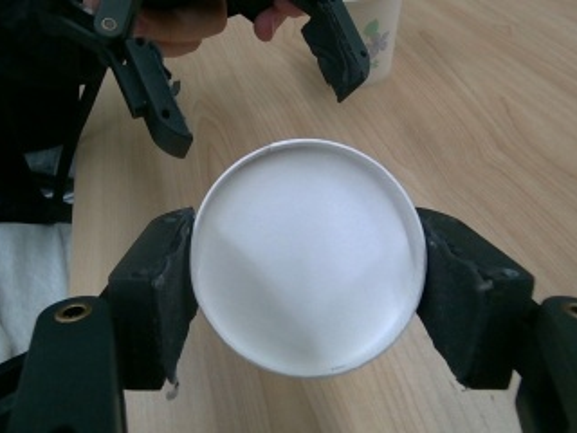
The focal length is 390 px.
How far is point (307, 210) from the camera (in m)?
0.09
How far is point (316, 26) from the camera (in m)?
0.18
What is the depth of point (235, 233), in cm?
8.9
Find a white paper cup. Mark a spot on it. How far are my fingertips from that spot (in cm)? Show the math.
Where the fingertips would meet: pixel (300, 246), depth ≈ 11.2 cm
White paper cup: pixel (309, 260), depth ≈ 8.9 cm
Forward = object depth − fingertip depth = 8.9 − 11.2 = -2.3 cm
Right of the fingertips ≈ 0.0 cm
Down from the fingertips ≈ 0.2 cm
Straight-line distance = √(forward² + right² + down²) = √((-2.3)² + 0.0² + 0.2²) = 2.3 cm
